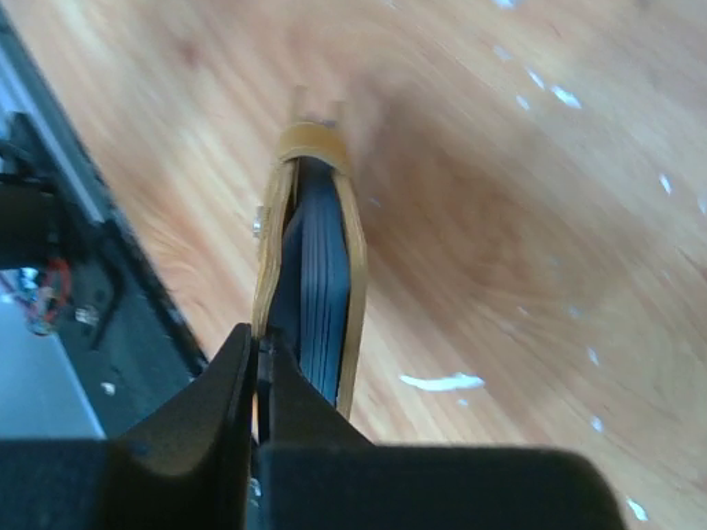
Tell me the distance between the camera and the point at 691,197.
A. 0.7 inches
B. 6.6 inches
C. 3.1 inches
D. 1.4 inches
B. 6.6 inches
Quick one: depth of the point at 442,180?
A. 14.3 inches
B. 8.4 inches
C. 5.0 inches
B. 8.4 inches
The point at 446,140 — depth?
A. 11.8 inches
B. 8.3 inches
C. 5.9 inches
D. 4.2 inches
B. 8.3 inches
